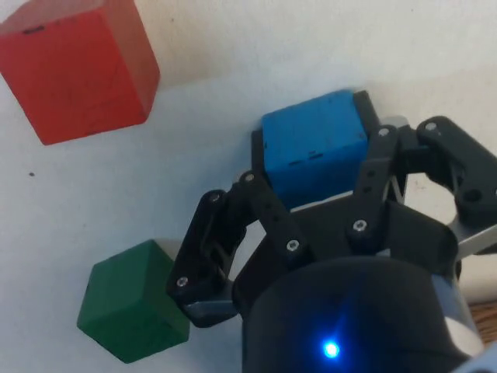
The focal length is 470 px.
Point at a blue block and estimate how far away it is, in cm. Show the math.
Pixel: (314, 148)
Edge pixels: (263, 167), (366, 133)
Size in pixels = sqrt((366 - 263)**2 + (167 - 133)**2) = 108 px
Actual size ~ 4.9 cm
Distance from the camera = focal length * actual size / size in pixels = 470 * 4.9 / 108 = 21.3 cm
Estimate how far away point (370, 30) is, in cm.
23.3
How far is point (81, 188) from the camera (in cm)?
28.4
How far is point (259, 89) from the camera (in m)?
0.249
